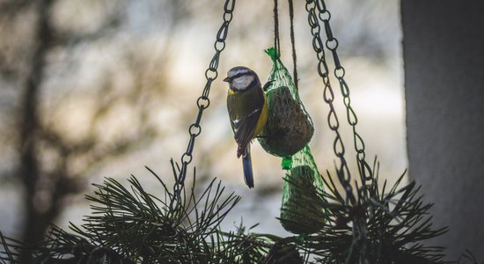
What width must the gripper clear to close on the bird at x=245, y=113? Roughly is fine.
4 centimeters
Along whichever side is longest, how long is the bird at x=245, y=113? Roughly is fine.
11 centimeters
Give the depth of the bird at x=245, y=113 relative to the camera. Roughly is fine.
68 centimeters
